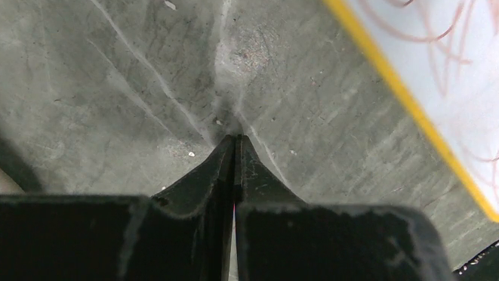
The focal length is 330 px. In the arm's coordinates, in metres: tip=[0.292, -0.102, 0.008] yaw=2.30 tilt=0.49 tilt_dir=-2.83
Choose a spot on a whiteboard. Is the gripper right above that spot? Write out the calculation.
Whiteboard: pixel (489, 32)
Where the gripper would land: (234, 137)
Error right in the picture ≈ 0.123 m
Error up in the picture ≈ 0.046 m
Picture right, in the arm's axes = (cos(yaw), sin(yaw)) = (cos(2.30), sin(2.30)) = (-0.666, 0.746)
Picture up, in the arm's axes = (-sin(yaw), cos(yaw)) = (-0.746, -0.666)
Move = error right × picture right + error up × picture up = 0.123 × (-0.666, 0.746) + 0.046 × (-0.746, -0.666) = (-0.116, 0.061) m
Target = tip + move = (0.292, -0.102) + (-0.116, 0.061) = (0.176, -0.041) m
Distance to move = √((-0.116)² + 0.061²) = 0.131 m
Lined up (within 0.02 m)? 0.131 ≥ 0.02, so no
